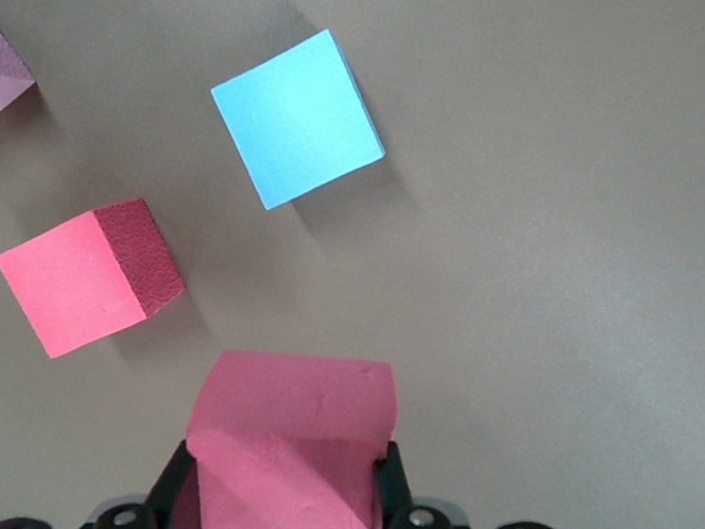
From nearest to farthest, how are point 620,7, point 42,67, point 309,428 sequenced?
point 309,428 → point 620,7 → point 42,67

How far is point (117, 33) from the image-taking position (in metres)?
0.30

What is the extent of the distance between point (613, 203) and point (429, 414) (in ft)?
0.52

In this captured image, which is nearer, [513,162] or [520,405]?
[513,162]

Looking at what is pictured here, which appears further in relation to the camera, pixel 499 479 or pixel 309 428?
pixel 499 479

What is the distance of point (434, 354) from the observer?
0.33 metres

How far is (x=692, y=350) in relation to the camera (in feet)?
1.06

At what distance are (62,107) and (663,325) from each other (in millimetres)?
363

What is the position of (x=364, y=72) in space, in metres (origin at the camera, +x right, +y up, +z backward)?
(0.006, 0.102, -0.301)

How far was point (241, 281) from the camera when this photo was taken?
1.084ft

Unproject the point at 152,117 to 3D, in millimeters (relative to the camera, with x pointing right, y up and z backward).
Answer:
(-113, 83, -313)

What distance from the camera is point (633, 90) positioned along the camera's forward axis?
295mm

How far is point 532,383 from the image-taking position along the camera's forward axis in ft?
1.09

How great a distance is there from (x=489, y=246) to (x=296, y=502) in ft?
0.69

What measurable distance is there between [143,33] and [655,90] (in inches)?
10.70

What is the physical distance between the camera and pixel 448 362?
333 mm

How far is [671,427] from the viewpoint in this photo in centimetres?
33.4

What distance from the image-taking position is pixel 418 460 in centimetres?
34.9

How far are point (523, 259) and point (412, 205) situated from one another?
6.9cm

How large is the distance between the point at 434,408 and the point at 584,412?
8.8cm

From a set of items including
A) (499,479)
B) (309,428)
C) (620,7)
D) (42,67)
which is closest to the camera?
(309,428)

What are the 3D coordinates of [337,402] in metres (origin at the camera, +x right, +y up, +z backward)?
(-0.004, -0.038, -0.154)

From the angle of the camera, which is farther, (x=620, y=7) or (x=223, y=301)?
(x=223, y=301)
